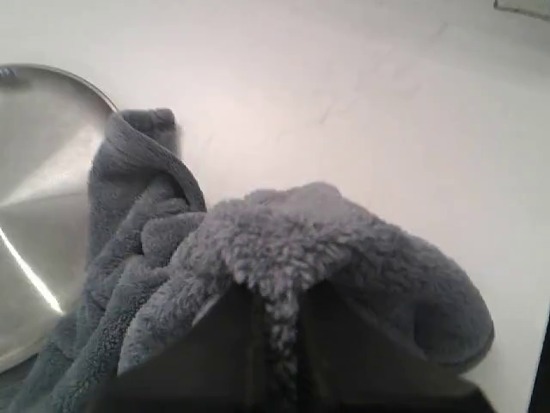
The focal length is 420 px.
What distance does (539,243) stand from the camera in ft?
0.974

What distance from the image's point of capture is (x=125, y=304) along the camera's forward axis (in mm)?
245

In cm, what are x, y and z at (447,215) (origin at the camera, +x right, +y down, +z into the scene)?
(12.7, 2.0, 31.0)

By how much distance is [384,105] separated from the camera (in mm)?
346

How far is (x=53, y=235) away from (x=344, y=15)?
309mm

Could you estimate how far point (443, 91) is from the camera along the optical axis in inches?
13.61

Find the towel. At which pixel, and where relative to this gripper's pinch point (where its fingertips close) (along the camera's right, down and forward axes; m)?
(284, 249), offset (0.001, -0.017, -0.020)

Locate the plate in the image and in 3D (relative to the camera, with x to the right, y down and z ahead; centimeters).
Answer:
(39,198), at (-19.3, 0.9, 35.1)

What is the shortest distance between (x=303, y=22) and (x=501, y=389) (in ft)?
1.052

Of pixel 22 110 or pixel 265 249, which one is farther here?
pixel 22 110

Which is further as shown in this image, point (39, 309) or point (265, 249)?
point (39, 309)

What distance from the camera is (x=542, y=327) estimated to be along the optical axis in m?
0.279

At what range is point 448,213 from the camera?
12.22 inches

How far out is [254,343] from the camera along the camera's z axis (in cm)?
7.0

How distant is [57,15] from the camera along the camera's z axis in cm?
41.9

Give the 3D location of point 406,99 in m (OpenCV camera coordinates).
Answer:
(0.108, -0.072, 0.346)

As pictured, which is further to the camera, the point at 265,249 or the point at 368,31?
the point at 368,31

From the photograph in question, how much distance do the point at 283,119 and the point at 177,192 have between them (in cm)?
10.6

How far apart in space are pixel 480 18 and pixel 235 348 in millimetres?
390
